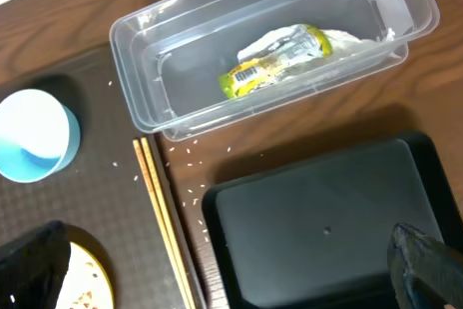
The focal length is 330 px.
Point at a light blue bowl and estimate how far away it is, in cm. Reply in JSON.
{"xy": [33, 133], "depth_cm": 45.5}
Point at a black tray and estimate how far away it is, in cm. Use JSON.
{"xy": [91, 196], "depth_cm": 44.1}
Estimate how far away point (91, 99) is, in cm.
45.5
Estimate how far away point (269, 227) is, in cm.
40.2
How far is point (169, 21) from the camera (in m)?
0.39
